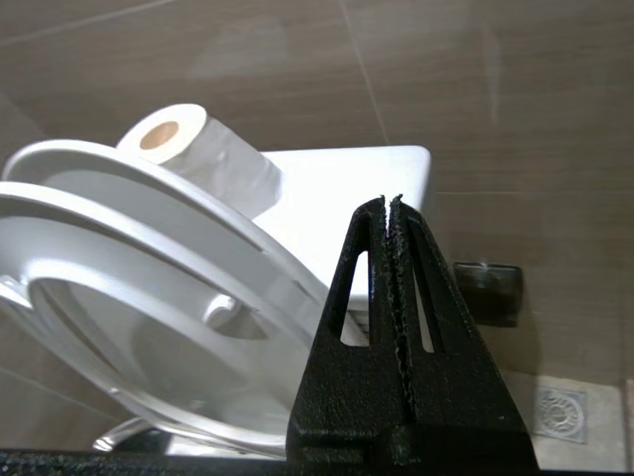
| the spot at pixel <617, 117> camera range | 39.0 centimeters |
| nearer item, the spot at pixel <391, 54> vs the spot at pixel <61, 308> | the spot at pixel <61, 308> |
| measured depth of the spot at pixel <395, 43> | 41.3 centimeters |
